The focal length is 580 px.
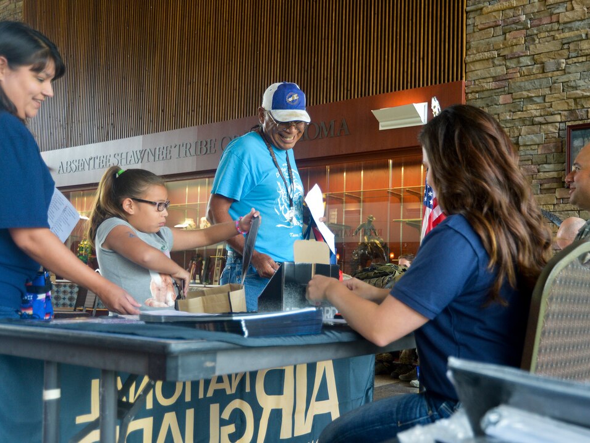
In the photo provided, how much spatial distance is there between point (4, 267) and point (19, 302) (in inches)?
4.7

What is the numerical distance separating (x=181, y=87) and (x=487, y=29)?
4.63 m

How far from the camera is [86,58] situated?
10.2 m

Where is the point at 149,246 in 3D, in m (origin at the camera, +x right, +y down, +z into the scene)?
(-0.56, 0.10, 2.23)

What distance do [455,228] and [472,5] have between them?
5.51 metres

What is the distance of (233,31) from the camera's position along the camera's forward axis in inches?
326

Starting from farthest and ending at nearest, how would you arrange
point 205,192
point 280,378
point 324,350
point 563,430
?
point 205,192, point 280,378, point 324,350, point 563,430

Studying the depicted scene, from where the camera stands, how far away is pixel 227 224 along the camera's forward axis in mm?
2473

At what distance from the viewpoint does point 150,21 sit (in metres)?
9.30

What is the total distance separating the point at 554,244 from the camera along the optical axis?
507 centimetres

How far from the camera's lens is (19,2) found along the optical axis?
11.3 m

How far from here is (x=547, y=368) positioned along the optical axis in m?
1.19

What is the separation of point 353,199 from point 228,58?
2928 mm

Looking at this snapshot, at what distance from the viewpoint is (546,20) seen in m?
5.66

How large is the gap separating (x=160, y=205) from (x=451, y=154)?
4.68ft

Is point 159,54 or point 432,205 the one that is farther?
point 159,54

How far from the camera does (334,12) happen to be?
7241 mm

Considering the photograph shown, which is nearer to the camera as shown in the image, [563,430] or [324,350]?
[563,430]

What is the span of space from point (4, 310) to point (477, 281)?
3.93 ft

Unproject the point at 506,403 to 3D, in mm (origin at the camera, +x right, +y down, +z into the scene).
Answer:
(195, 167, 537)

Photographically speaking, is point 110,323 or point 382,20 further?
point 382,20

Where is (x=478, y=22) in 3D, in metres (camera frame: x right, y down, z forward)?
(1.91, -2.07, 6.07)

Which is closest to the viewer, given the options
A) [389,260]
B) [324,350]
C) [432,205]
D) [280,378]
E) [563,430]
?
[563,430]
